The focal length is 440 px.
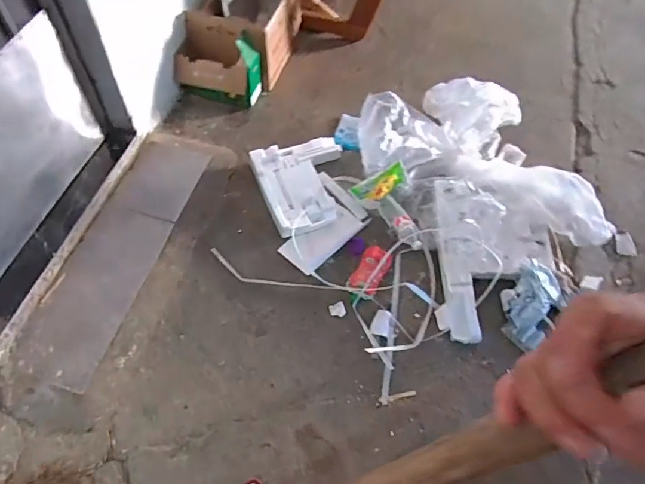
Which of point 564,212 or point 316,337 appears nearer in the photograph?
point 316,337

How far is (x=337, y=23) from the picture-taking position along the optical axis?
213.3 centimetres

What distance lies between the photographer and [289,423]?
4.084 feet

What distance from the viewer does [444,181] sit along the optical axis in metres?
1.59

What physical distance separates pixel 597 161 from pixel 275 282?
4.942 feet

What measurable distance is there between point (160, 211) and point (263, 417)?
0.78 metres

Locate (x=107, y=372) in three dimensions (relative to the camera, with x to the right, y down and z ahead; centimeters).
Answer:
(-63.5, 38.5, 122.3)

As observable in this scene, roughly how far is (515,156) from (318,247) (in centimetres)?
97.5

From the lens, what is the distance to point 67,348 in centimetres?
122.9

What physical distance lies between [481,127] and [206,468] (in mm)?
1567

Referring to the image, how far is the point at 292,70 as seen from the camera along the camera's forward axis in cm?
202.9

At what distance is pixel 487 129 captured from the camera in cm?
181.1

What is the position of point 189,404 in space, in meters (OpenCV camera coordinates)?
(-0.391, 0.475, 1.230)

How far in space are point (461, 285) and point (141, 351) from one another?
1.04 m

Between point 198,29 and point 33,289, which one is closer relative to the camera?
point 33,289

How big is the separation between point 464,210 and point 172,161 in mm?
1080

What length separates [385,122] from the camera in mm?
1580

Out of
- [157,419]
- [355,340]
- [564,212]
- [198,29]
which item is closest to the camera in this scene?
[157,419]

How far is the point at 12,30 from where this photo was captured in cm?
112.2

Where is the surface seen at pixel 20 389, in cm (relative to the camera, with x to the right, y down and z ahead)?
(-88.3, 43.1, 118.5)

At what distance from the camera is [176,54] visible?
1.81m

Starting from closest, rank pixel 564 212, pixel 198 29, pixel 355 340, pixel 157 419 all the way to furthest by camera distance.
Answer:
pixel 157 419 → pixel 355 340 → pixel 564 212 → pixel 198 29

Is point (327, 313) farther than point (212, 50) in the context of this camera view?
No
